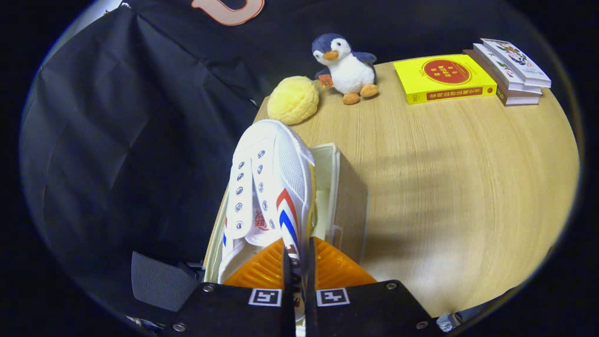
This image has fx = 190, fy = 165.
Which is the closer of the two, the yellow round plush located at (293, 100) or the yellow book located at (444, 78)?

the yellow book

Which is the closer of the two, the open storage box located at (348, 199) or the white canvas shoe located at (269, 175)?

the white canvas shoe

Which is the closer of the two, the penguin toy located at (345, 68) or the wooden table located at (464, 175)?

the wooden table

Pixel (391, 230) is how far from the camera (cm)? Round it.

30cm

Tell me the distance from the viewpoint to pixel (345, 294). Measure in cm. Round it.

7cm

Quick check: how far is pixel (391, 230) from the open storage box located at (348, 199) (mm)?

140mm

